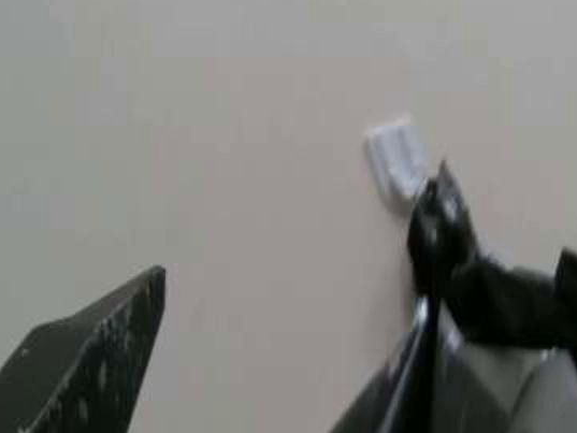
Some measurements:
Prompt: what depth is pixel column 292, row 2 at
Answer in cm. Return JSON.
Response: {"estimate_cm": 41.7}

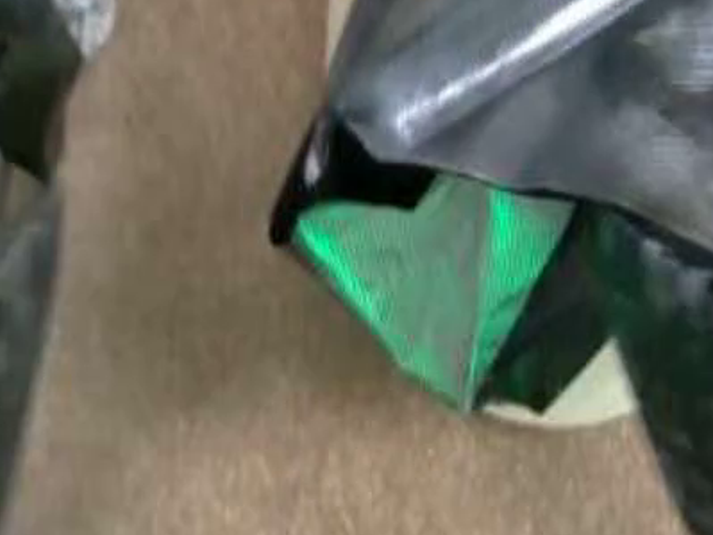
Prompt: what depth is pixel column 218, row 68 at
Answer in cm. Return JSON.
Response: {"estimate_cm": 45.6}

